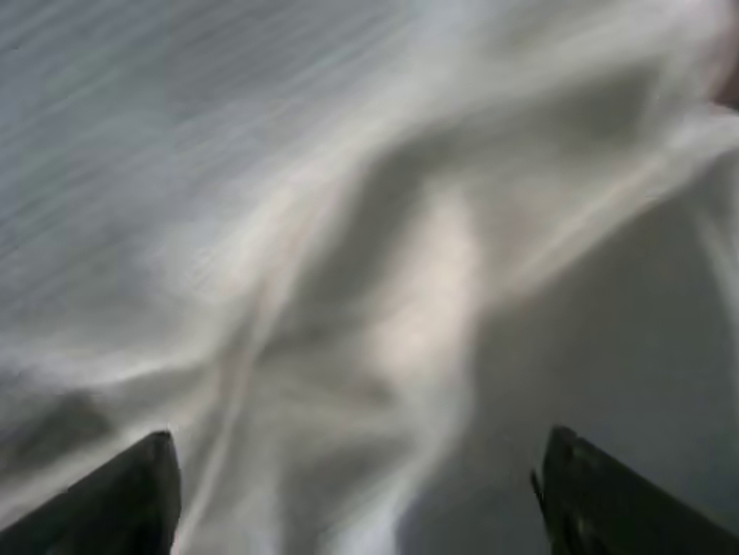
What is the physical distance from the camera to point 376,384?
122mm

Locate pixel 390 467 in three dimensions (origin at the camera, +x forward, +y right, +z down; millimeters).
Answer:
(124, 5, 47)

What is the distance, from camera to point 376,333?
0.394 feet

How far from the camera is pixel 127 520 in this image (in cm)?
7.6

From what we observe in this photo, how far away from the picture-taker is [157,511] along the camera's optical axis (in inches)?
3.39

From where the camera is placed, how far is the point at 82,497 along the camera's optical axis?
67 mm

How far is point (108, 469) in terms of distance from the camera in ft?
0.25

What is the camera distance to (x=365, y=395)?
121 millimetres

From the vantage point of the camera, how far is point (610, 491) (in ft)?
0.23

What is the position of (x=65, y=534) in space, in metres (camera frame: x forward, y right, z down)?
(0.061, -0.038, 0.032)

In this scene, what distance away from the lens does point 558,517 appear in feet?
0.29
